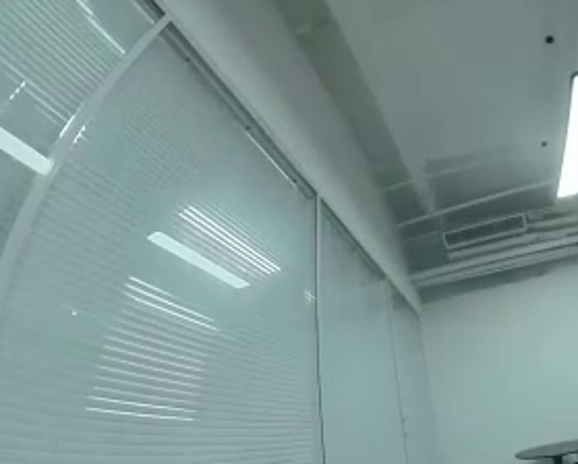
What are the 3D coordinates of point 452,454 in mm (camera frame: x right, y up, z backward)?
(1558, -2290, -2353)

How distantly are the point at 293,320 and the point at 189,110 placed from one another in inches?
33.65

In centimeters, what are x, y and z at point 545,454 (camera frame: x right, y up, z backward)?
(195.4, -173.8, -146.2)

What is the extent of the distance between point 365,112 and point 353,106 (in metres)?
0.122

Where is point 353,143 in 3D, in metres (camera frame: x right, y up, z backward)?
(0.524, 0.785, -2.804)

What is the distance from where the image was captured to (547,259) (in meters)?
2.794

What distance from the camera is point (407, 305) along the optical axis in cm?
302.5

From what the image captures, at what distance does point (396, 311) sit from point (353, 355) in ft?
3.907

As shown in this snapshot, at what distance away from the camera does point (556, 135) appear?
2300mm

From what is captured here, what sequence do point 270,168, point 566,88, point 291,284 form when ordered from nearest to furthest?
point 291,284 < point 270,168 < point 566,88

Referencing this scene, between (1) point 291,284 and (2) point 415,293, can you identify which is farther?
(2) point 415,293

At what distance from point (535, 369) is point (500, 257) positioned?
4.482ft

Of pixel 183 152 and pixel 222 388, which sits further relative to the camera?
pixel 183 152

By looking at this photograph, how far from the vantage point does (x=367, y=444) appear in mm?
1345

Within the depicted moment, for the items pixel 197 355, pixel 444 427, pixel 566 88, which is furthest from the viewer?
pixel 444 427

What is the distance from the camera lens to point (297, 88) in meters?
2.034

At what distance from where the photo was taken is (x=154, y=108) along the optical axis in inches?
40.07

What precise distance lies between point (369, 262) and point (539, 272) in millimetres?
2478

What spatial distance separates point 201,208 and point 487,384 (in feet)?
10.652

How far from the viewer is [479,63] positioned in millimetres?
2069

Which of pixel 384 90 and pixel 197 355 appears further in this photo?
pixel 384 90

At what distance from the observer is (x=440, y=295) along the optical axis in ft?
11.680

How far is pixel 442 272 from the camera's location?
329.8 cm
